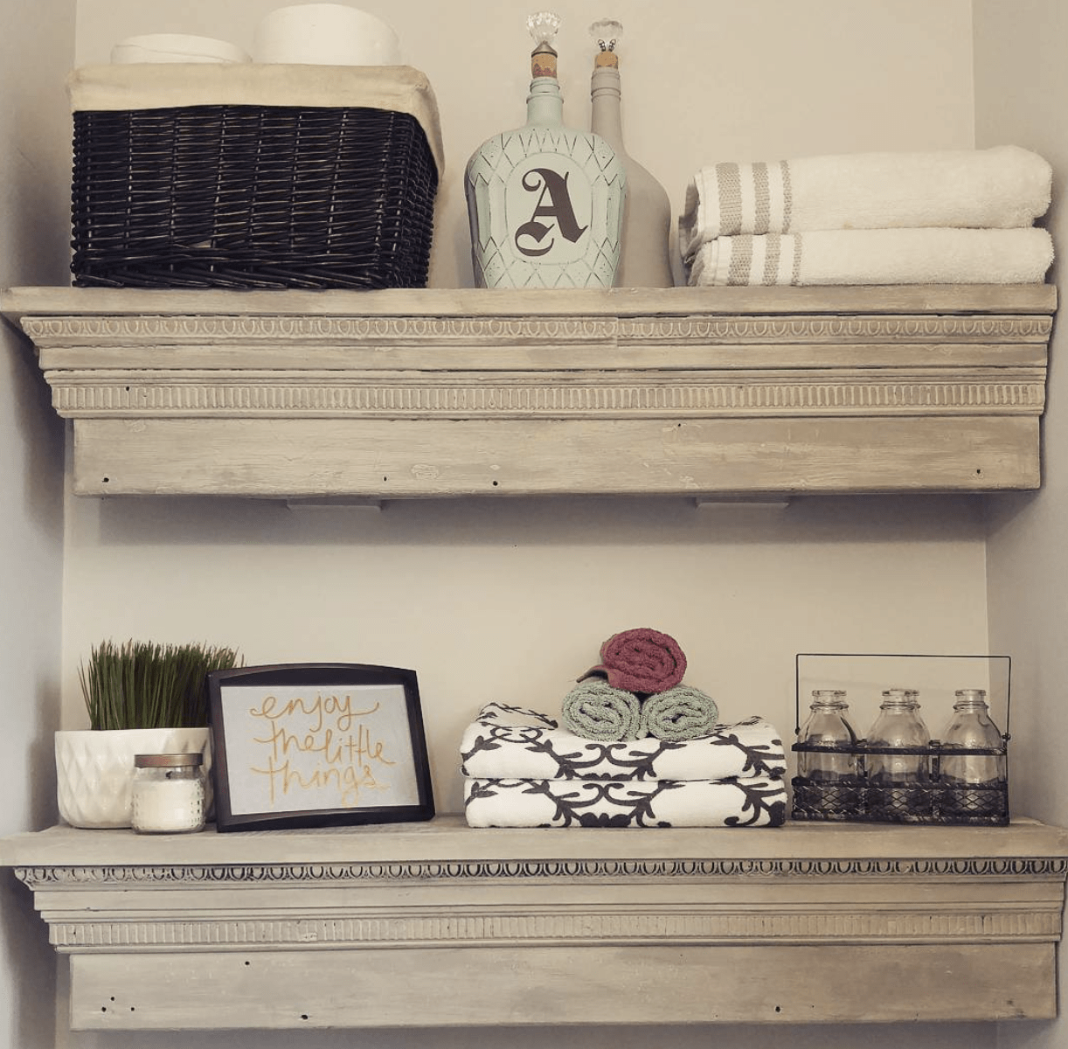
depth of the black and white patterned towel at column 614, row 760
[m] No need to be exact.
1.8 m
The dark wicker basket at column 253, row 197 — depth in m? No need to be exact.
1.8 m
What distance separates the tall white bottle at column 639, row 179 from the camera in m? No need to be exact.
1.9 m
What is the depth value of the white geometric planter at column 114, row 769 in m? No need to be exact.
1.8 m
what depth is the folded white towel at column 867, row 193 at
[m] No need to be exact.
1.8 m
How far into the scene is the decorative glass bottle with monogram at column 546, row 191, counting from the camera in m? No need to be exact.
1.8 m
At what distance from the camera does the spot at pixel column 17, row 767 appear in m? No need to be exact.
1.8 m
Give me the range from the camera to the spot at pixel column 229, row 727. [m] No need to be exact.
1.8 m
